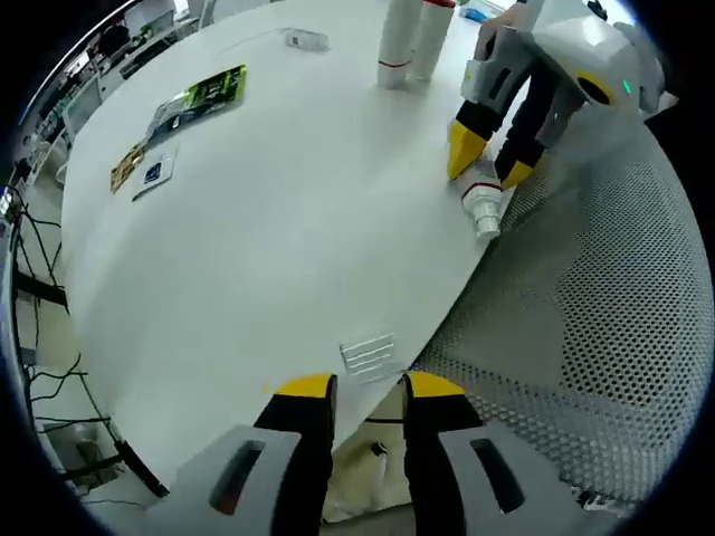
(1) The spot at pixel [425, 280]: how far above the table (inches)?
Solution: 0.0 inches
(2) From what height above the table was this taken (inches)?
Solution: 6.0 inches
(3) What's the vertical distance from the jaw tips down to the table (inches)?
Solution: 0.7 inches
